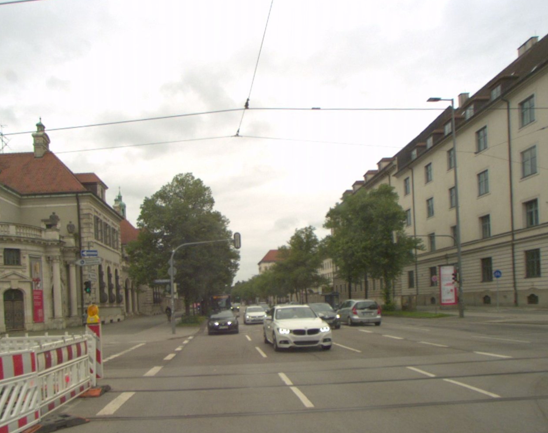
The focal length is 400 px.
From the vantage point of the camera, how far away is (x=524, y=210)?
121 ft

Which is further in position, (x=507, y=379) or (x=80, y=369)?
(x=507, y=379)

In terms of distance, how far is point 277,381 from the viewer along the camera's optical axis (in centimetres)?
834

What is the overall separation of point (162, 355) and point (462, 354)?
9710mm

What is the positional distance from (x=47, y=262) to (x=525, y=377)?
3195 cm

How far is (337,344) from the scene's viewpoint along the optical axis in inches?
622

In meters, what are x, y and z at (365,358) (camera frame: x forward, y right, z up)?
(11.59, 2.67, -4.18)

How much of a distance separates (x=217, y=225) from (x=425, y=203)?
2972 centimetres

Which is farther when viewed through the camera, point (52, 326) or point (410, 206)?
point (410, 206)

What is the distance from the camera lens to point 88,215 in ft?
117

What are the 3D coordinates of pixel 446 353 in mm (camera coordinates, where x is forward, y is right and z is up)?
(12417, 5231, -4230)

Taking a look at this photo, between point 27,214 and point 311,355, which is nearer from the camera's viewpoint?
point 311,355

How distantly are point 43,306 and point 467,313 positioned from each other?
35136 mm

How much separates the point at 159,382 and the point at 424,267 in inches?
1928

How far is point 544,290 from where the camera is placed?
3369cm

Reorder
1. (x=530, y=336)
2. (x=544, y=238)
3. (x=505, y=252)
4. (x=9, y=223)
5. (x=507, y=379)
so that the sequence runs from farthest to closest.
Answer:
(x=505, y=252) → (x=544, y=238) → (x=9, y=223) → (x=530, y=336) → (x=507, y=379)

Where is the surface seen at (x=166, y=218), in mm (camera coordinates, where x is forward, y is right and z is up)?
(31249, -8621, -128)

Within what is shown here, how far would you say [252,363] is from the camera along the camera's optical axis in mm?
11148

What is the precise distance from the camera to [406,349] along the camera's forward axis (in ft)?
44.9

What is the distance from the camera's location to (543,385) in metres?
7.77

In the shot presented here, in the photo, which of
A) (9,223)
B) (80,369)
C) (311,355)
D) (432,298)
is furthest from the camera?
(432,298)

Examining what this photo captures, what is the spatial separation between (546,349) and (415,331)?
28.8 feet

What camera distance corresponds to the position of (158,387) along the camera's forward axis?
298 inches
